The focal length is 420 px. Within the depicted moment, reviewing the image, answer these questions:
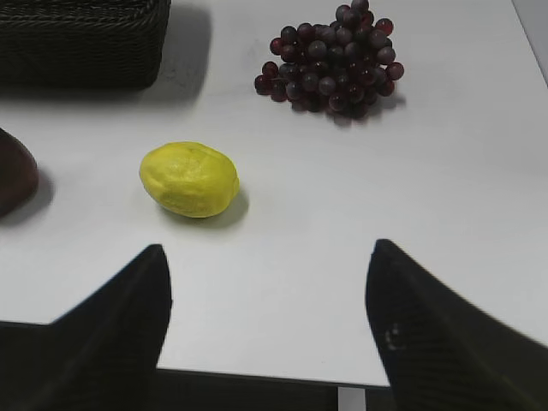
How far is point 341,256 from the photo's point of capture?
379 millimetres

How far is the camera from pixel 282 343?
0.334 metres

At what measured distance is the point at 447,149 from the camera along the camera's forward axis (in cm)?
45.2

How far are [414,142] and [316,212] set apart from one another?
143 millimetres

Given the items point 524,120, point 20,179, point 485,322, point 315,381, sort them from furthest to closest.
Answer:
point 524,120
point 20,179
point 315,381
point 485,322

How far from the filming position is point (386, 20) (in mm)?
462

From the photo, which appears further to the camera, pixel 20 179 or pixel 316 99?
pixel 316 99

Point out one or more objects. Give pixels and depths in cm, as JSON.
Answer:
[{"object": "yellow lemon", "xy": [189, 179], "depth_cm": 36.4}]

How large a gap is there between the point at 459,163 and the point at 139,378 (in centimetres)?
41.6

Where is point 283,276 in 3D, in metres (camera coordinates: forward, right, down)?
(0.369, 0.007, 0.076)

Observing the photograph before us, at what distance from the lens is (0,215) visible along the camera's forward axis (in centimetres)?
40.5

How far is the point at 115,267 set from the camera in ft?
1.237

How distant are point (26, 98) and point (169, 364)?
1.237 feet

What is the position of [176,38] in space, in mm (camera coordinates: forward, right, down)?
(582, -136, -209)

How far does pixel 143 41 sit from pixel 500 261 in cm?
40.5

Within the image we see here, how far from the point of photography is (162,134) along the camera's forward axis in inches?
18.73

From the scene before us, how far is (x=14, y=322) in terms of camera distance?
1.148 feet

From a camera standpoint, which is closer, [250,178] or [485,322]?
[485,322]
